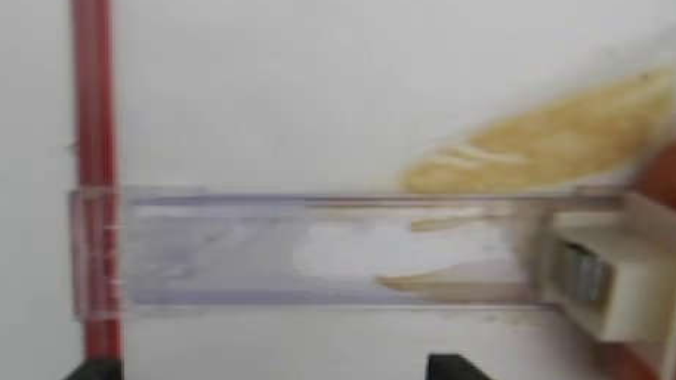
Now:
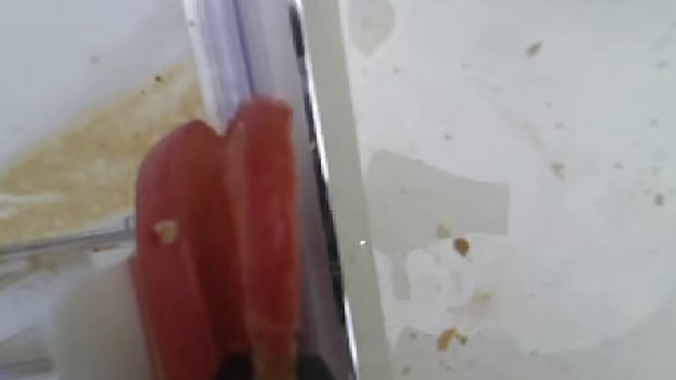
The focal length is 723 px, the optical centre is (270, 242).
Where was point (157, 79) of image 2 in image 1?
[643, 76]
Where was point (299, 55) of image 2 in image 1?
out of view
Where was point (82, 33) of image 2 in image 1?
[597, 27]
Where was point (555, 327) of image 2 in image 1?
out of view
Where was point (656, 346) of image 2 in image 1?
out of view
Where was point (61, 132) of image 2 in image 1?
[545, 106]
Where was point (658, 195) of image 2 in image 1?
out of view
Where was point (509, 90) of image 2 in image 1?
out of view
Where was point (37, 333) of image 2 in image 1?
[458, 271]
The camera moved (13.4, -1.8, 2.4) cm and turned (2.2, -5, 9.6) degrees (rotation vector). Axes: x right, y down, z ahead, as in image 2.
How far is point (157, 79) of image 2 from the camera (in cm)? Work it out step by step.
Match in image 1: (643, 76)
Lens distortion: small
Without the rotation = (643, 76) rotated by (-2.2, 5, -9.6) degrees = (690, 30)
Parallax in x = 690 - 157 = 533 px
Pixels from centre = 690 - 270 = 420 px
Depth = (focal length · move right - pixels from centre · move ahead) / parallax = (723 · 13.4 - 420 · 2.4) / 533 = (9688.2 - 1008) / 533 = 8680.2 / 533 = 16.3 cm
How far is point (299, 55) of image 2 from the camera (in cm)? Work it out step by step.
Match in image 1: out of view, so can't triangulate
Estimated depth ≈ 16.1 cm
